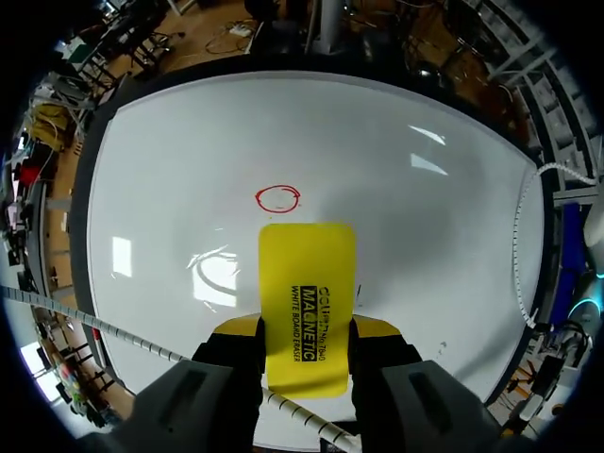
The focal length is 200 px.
Pixel (318, 320): less than 20 cm from camera? True or false? true
closer one? pixel (263, 318) / pixel (380, 133) pixel (263, 318)
I'd like the distance from the camera to pixel (441, 308). Measure in centimetres. Leave out the unit. 18.4
What's the distance to pixel (207, 138) from the camera position? Measure in centimetres. Leave out the unit. 18.6
please estimate depth for pixel (353, 94)
Measure in centimetres. Leave out the unit. 18.3
What depth would a depth sensor at the camera report for pixel (311, 304)? Measure in centimetres. Leave out the unit. 8.8
